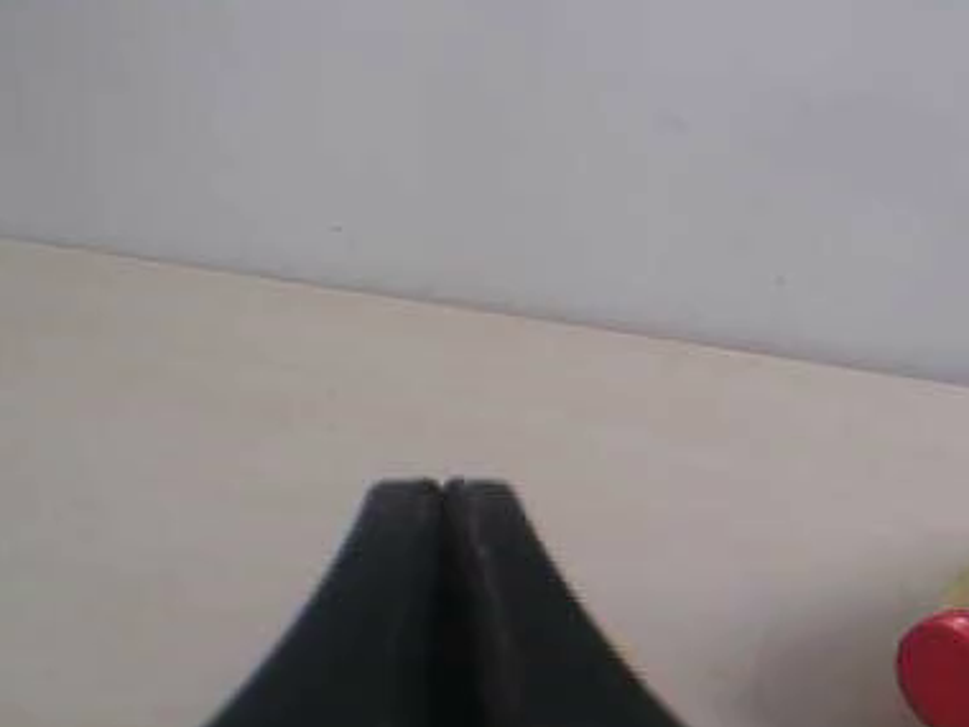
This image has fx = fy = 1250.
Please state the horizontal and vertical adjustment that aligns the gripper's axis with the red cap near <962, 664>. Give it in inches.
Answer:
The in-plane displacement from the gripper axis to the red cap near <962, 664> amounts to 6.8 in right and 8.2 in down.
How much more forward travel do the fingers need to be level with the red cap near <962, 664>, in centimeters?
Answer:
Moving straight along its axis, the tool tip reaches the level of the red cap near <962, 664> after 24.5 cm.
